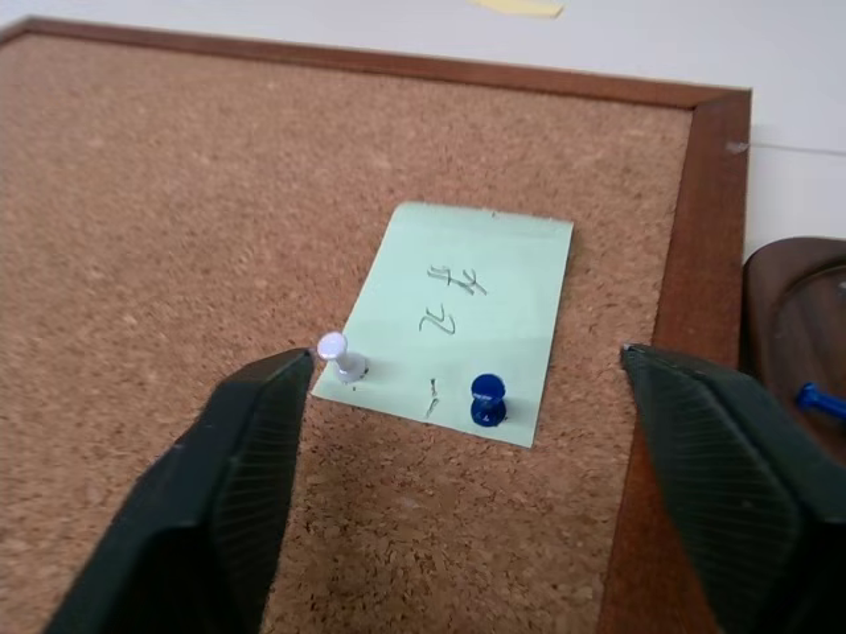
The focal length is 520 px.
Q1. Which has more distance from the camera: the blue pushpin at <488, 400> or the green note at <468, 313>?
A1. The green note

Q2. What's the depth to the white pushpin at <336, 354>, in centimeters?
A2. 11.3cm

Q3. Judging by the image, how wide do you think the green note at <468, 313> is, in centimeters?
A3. 5.1cm

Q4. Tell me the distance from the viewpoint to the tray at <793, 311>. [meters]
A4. 0.126m

